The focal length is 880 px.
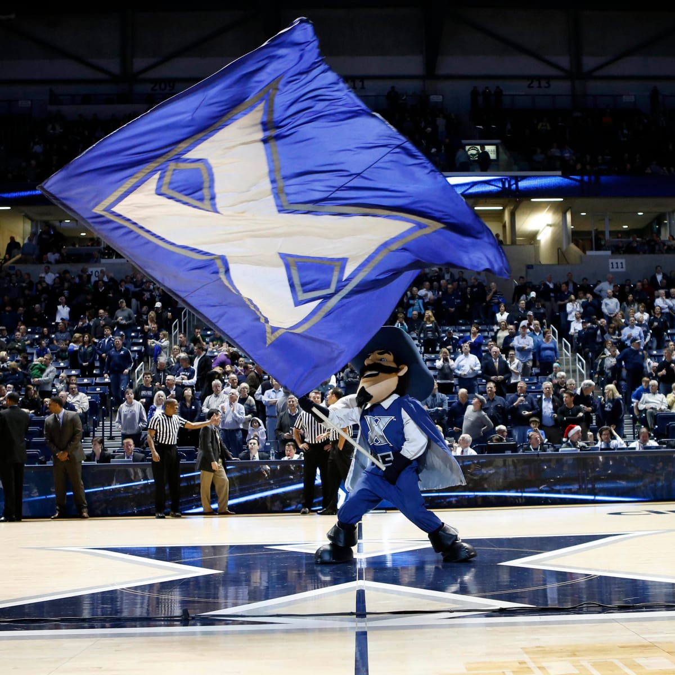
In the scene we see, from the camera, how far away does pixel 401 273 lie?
635 cm

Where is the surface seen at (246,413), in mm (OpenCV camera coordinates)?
(-1686, 1406, 16141)

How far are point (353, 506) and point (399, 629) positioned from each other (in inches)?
95.0

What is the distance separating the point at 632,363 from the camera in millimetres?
18172

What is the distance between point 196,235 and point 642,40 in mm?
32823

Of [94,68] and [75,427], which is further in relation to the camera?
[94,68]

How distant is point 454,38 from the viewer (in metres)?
34.2

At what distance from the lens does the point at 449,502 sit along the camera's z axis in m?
13.8

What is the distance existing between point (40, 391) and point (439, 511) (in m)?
9.33

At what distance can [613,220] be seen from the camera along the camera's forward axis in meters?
35.6

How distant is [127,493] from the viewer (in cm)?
1395

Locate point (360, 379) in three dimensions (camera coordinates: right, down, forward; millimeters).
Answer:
(197, 358, 7375)

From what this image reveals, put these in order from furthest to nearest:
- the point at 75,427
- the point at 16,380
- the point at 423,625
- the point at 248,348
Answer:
the point at 16,380 → the point at 75,427 → the point at 248,348 → the point at 423,625

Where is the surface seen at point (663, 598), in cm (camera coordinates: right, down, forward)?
(198, 159, 532)

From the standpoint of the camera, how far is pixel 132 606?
18.0 ft

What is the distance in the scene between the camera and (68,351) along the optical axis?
67.1 feet

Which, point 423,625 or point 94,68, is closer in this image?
point 423,625

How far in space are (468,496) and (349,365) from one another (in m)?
5.18

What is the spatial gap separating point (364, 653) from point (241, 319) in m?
2.59

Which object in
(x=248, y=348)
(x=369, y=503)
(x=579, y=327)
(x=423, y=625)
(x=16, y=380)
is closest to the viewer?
(x=423, y=625)

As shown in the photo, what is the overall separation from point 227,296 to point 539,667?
332 cm

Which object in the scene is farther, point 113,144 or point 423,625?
point 113,144

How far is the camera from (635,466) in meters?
14.0
